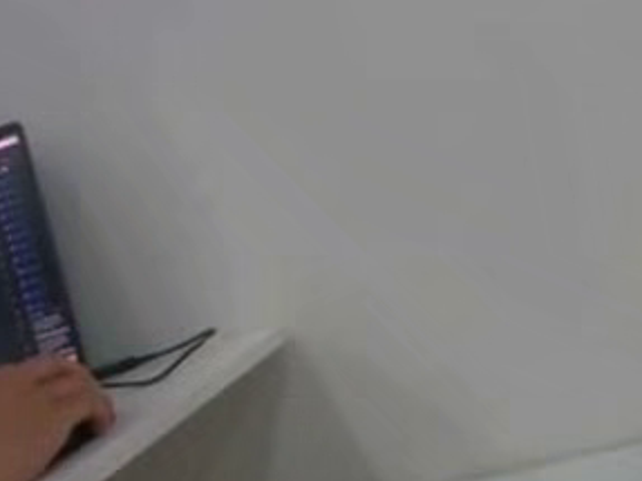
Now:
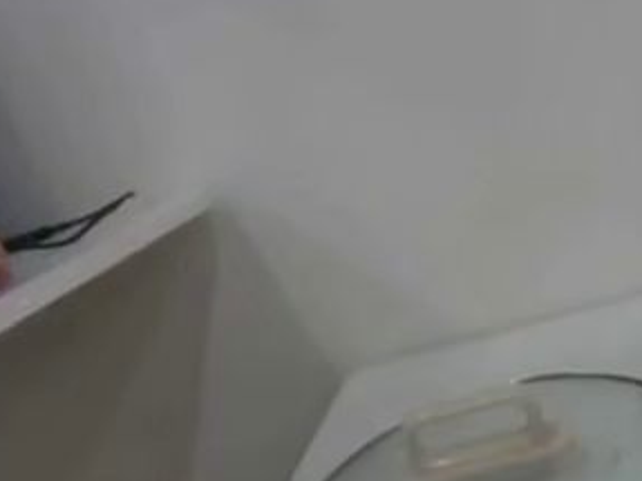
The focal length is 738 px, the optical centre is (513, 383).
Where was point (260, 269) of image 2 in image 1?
[326, 399]
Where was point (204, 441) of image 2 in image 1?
out of view
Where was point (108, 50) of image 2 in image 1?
[201, 203]
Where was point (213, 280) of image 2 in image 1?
[281, 408]
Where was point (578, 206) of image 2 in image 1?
[629, 347]
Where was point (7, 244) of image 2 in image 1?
[100, 375]
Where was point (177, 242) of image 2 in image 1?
[251, 373]
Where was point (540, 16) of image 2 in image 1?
[594, 178]
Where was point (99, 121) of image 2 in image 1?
[188, 265]
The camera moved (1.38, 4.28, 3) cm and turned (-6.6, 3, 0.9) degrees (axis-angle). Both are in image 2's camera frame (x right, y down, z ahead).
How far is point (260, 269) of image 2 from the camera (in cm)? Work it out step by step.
Same point in image 1: (326, 399)
Lens distortion: small
Corrected for the turn = (326, 399) rotated by (6.6, -3, -0.9) degrees = (283, 317)
Parallax in y = 317 - 269 = 48 px
Pixels from centre = 317 - 383 = -66 px
Depth = (focal length * move down - pixels from centre * move ahead) / parallax = (738 * 4.28 - (-66) * 3) / 48 = (3158.64 - (-198)) / 48 = 3356.64 / 48 = 69.9 cm
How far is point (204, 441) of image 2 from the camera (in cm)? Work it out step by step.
Same point in image 1: out of view, so can't triangulate
Depth by eye ≈ 79.9 cm
